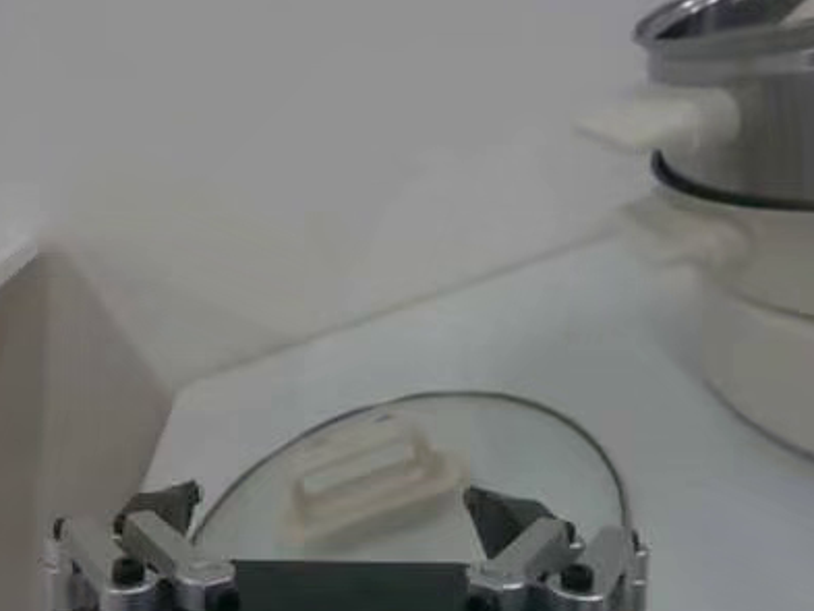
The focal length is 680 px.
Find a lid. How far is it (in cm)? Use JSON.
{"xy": [353, 496], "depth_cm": 39.3}
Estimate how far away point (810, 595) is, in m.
0.287
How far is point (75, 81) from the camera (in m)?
0.612
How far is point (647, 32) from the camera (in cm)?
36.1
